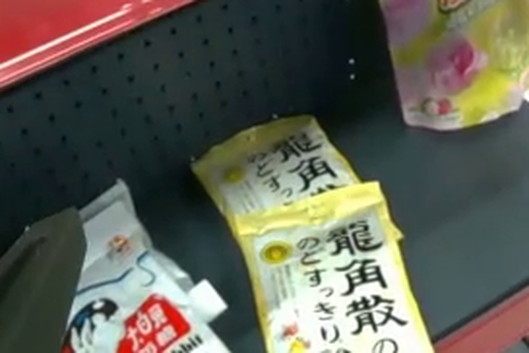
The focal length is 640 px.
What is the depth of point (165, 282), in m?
0.517
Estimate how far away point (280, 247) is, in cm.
55.0
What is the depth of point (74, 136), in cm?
55.7
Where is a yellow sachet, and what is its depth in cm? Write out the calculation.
Location: (345, 332)
Edge pixels: (259, 315), (405, 277)
Span in the image = √((405 − 259)² + (315 − 277)²) = 151 px
Physical span ≈ 12.2 cm
Depth = focal length × physical span / span in the image = 640 × 12.2 / 151 = 51.7 cm
